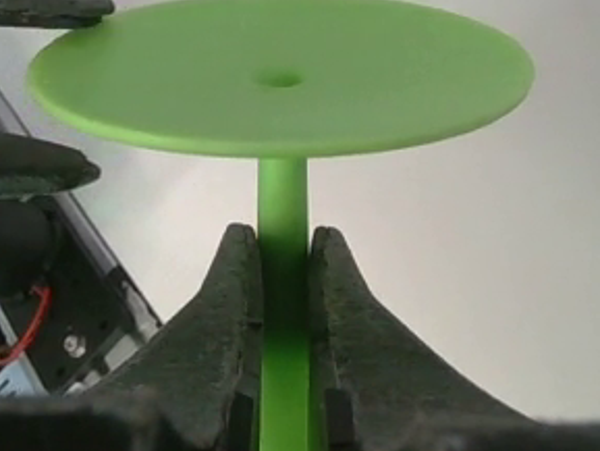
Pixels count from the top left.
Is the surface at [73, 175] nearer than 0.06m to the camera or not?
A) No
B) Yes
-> A
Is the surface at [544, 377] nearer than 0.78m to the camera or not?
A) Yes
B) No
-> A
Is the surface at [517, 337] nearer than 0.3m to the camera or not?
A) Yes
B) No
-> B
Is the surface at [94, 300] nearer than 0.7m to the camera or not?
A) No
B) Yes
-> B
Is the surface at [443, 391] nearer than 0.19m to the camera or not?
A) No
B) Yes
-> B
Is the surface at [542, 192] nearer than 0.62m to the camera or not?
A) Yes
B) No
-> A
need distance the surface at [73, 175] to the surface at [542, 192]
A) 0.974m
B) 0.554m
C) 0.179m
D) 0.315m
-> D
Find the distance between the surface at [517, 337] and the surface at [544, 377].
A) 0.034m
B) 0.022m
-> B
